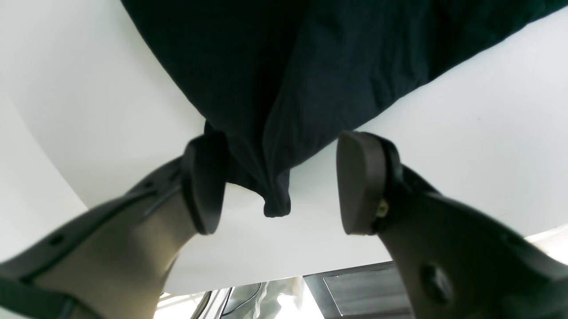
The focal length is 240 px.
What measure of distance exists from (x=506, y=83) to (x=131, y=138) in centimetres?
31.6

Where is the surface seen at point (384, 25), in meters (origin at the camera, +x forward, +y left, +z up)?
(0.140, -0.056, 0.080)

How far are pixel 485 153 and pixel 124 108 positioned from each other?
1.013ft

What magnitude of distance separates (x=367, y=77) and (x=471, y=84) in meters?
0.065

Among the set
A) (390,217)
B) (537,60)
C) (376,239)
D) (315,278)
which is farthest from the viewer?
(315,278)

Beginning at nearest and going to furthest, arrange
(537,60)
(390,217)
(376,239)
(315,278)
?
(390,217), (537,60), (376,239), (315,278)

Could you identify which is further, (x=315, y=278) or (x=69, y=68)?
(x=315, y=278)

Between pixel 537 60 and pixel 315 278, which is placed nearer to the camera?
pixel 537 60

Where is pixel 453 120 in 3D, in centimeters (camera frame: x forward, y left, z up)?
(16.0, -11.0, 2.8)

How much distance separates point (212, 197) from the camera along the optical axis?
0.323 feet

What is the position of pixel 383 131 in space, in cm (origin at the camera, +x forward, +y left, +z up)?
(17.7, -6.9, 2.3)

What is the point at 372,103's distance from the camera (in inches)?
6.20

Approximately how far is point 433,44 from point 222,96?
0.139 m

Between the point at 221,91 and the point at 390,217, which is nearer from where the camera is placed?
the point at 390,217

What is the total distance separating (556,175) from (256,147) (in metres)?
0.201

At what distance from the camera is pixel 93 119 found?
25.0 centimetres

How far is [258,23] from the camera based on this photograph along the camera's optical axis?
16.5 centimetres

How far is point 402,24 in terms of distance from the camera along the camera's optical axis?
0.138m

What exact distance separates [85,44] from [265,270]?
11.37 inches

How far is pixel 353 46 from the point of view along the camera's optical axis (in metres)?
0.145

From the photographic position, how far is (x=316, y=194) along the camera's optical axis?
0.720 ft

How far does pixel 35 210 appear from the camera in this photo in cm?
42.9

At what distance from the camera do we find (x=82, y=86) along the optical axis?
23.6 centimetres
